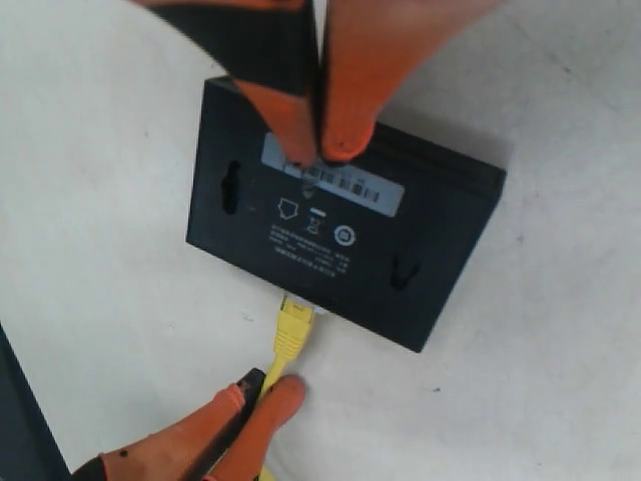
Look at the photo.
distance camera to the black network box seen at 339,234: 13.1 centimetres
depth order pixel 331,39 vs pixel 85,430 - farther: pixel 85,430
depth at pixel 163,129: 16.8 centimetres
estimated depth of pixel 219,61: 7.6 centimetres
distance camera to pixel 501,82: 12.4 centimetres
